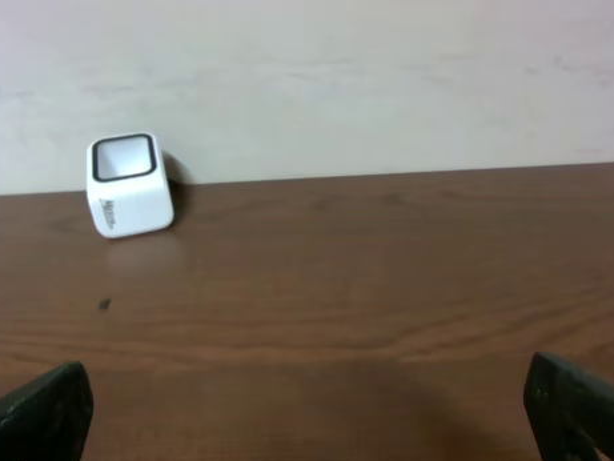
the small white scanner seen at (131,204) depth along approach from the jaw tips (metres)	0.375
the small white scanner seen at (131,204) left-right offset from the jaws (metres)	left 0.189
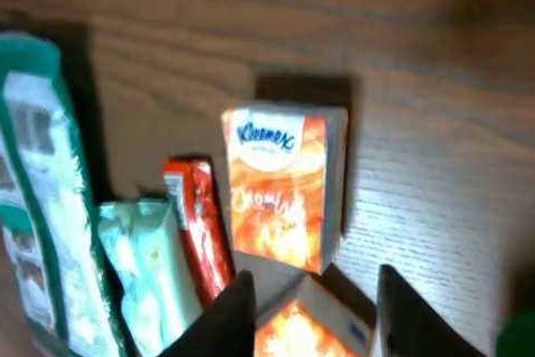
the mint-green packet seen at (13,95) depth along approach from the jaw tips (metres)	0.140
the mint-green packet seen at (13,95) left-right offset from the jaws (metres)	left 0.179
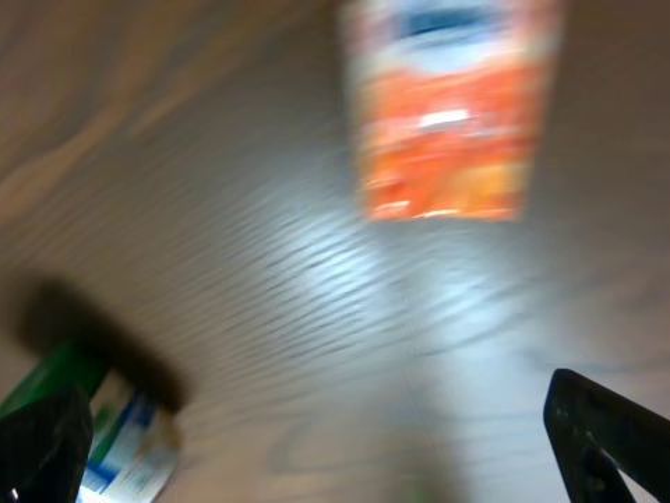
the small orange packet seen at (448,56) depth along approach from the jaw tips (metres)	0.091
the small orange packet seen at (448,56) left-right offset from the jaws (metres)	right 0.046
